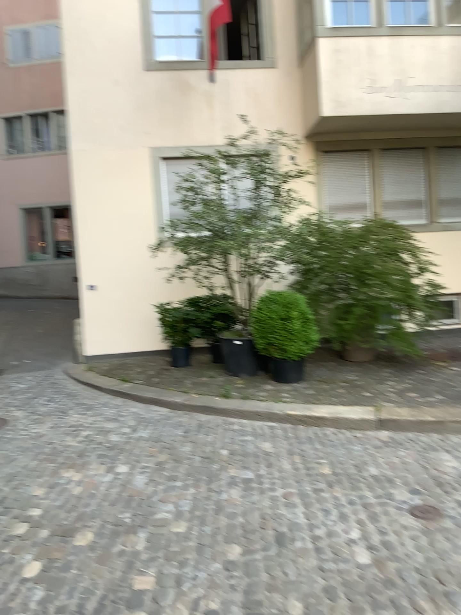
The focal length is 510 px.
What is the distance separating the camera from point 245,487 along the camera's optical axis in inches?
133

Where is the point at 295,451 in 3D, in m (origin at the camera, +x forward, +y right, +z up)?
(4.01, 0.50, -1.14)

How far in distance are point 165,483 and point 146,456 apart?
556mm

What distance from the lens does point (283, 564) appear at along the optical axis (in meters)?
2.50

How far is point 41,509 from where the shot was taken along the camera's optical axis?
3.22m

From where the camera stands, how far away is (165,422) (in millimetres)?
4895

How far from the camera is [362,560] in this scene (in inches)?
98.3

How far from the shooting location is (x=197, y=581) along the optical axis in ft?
7.91

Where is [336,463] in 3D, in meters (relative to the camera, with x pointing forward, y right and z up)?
(3.73, 0.76, -1.15)

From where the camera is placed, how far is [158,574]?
2.48m

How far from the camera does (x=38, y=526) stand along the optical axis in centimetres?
301

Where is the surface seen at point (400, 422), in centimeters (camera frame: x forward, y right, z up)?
(459, 152, -105)

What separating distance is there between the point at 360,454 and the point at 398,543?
4.21 ft

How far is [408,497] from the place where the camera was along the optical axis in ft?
10.3
